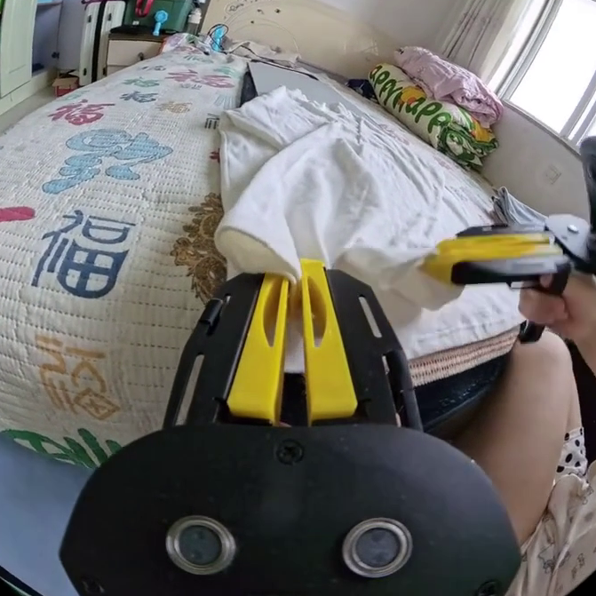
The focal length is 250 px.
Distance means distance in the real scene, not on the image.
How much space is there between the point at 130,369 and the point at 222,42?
7.271ft

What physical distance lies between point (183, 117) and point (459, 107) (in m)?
1.734

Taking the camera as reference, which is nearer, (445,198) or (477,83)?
(445,198)

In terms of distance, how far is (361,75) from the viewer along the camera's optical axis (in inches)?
69.23

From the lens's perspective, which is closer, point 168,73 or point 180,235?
point 180,235

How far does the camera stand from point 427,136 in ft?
4.126

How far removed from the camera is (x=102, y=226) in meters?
0.195

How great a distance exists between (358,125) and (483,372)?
29.11 inches

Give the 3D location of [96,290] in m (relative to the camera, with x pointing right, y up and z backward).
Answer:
(-0.163, 0.000, -0.164)

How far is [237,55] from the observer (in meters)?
1.212

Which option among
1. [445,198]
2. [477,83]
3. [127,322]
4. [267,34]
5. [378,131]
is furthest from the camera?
[267,34]

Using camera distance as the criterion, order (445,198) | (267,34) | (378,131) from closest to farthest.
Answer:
(445,198) < (378,131) < (267,34)

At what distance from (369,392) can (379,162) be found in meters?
0.555

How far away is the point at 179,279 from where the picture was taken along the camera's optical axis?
8.05 inches

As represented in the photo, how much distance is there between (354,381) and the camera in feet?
0.236

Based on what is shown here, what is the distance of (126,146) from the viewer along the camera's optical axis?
277 mm

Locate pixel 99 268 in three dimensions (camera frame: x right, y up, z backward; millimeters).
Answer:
(-170, 18, -173)

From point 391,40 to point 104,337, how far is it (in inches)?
118.16

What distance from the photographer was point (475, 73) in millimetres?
1183

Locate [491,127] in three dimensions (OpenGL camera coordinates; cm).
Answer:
(151.9, 123.3, -126.3)

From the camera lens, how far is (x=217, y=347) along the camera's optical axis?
0.080 m

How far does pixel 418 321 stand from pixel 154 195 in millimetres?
340

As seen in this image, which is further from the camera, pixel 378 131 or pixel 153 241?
pixel 378 131
